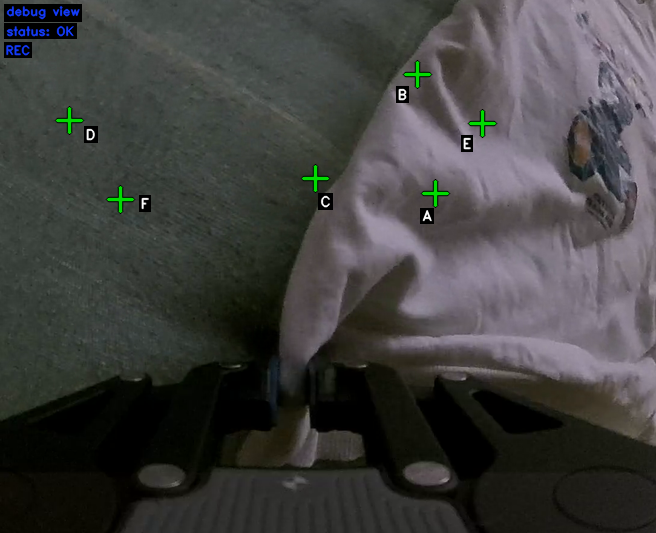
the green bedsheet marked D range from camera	10.0 centimetres.
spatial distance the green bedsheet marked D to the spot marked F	2.6 centimetres.
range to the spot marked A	14.3 centimetres.
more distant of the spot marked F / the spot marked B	The spot marked B.
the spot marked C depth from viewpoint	14.0 centimetres.
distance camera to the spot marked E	16.0 centimetres.
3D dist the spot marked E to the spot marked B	3.3 centimetres.
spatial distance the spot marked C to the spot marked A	3.9 centimetres.
